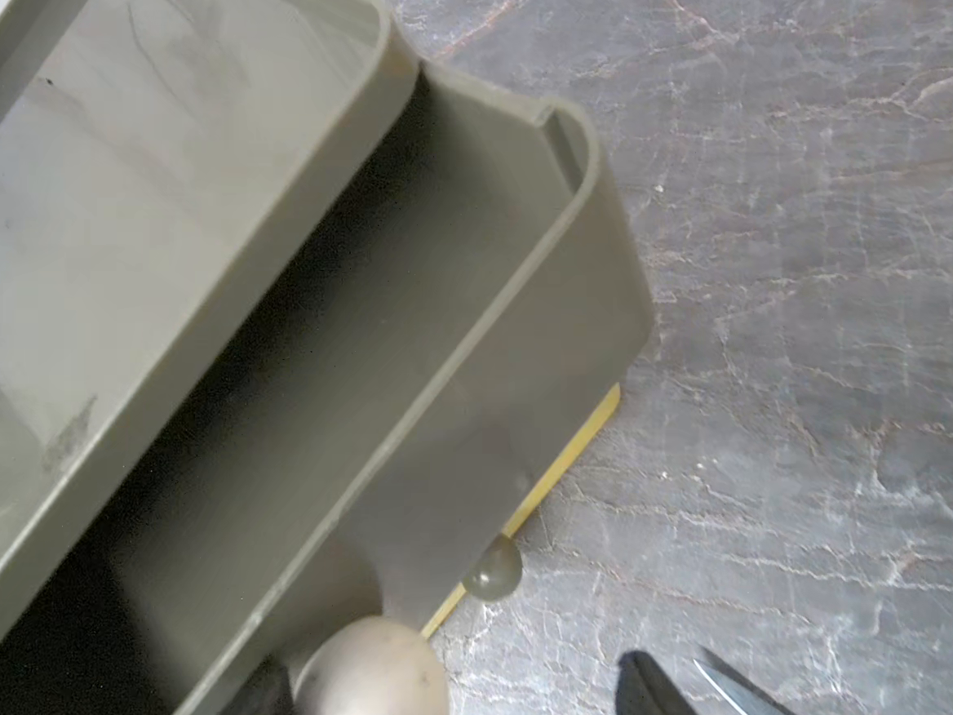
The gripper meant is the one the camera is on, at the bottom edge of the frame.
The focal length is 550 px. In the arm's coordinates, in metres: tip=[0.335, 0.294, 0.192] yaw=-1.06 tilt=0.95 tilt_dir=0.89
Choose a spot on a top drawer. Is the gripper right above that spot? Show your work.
Top drawer: at (587, 330)
Where the gripper would land: (444, 694)
Offset right in the picture ≈ 0.031 m
Offset up in the picture ≈ 0.057 m
Picture right, in the arm's axes = (cos(yaw), sin(yaw)) = (cos(-1.06), sin(-1.06)) = (0.489, -0.872)
Picture up, in the arm's axes = (-sin(yaw), cos(yaw)) = (0.872, 0.489)
Move = offset right · picture right + offset up · picture up = 0.031 · (0.489, -0.872) + 0.057 · (0.872, 0.489) = (0.065, 0.001) m
Target = tip + move = (0.335, 0.294) + (0.065, 0.001) = (0.400, 0.295) m
Length of the move = √(0.065² + 0.001²) = 0.065 m
Lined up (within 0.02 m)? 0.065 ≥ 0.02, so no
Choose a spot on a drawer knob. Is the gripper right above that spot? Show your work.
Drawer knob: at (372, 705)
Where the gripper would land: (444, 694)
Offset right in the picture ≈ -0.006 m
Offset up in the picture ≈ 0.000 m
Picture right, in the arm's axes = (cos(yaw), sin(yaw)) = (cos(-1.06), sin(-1.06)) = (0.489, -0.872)
Picture up, in the arm's axes = (-sin(yaw), cos(yaw)) = (0.872, 0.489)
Move = offset right · picture right + offset up · picture up = -0.006 · (0.489, -0.872) + 0.000 · (0.872, 0.489) = (-0.003, 0.005) m
Target = tip + move = (0.335, 0.294) + (-0.003, 0.005) = (0.332, 0.299) m
Length of the move = √((-0.003)² + 0.005²) = 0.006 m
Lined up (within 0.02 m)? 0.006 < 0.02, so yes
